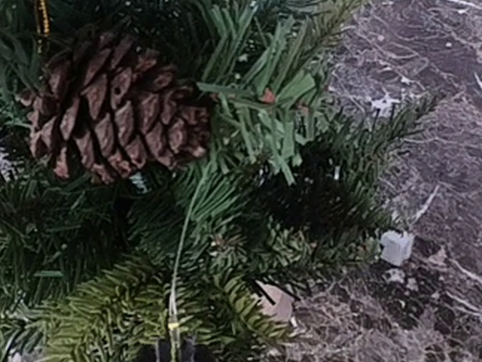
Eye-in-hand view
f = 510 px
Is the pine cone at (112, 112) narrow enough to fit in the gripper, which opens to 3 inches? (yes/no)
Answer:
Yes.
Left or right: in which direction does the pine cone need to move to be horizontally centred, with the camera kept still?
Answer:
Right.
